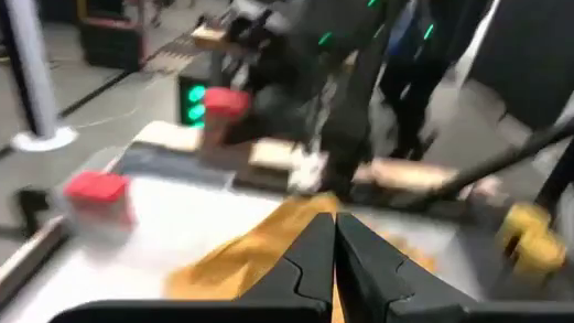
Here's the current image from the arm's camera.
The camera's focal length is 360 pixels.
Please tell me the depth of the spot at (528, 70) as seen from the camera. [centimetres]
291.8

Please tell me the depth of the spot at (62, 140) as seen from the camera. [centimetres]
216.7

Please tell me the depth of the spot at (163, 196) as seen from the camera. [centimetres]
58.1

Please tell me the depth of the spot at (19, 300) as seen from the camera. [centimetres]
40.0

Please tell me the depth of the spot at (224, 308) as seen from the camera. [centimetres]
3.5

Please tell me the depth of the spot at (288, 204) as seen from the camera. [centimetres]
52.4

